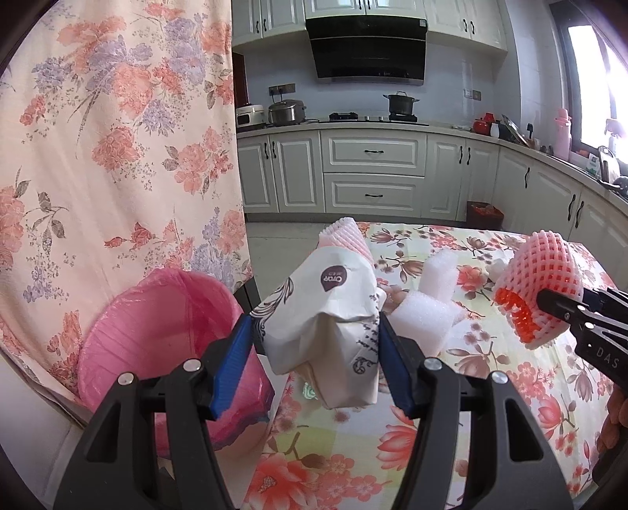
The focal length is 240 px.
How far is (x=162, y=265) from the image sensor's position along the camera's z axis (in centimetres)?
39.0

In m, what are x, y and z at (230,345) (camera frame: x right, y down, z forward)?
(-0.033, 0.034, 0.088)

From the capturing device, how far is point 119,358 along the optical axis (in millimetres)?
253

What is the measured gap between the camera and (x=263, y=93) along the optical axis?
1.864 metres

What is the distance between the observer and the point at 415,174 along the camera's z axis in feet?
4.970

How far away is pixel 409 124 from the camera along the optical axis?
1324 mm

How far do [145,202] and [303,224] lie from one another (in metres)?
1.614

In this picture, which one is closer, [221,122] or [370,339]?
[370,339]

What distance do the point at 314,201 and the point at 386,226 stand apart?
52.74 inches

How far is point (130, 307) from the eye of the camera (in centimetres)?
28.5

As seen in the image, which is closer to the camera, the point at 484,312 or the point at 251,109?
the point at 484,312

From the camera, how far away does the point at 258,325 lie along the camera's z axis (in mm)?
114

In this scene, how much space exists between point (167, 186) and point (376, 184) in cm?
148.7

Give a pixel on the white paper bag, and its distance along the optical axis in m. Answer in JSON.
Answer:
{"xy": [326, 314], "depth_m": 0.101}

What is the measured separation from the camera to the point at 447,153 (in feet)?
4.473

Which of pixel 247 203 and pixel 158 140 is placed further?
pixel 247 203

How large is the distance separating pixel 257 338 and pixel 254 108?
207.9cm

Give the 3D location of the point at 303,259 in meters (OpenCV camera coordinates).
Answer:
(-0.058, 0.006, 1.536)
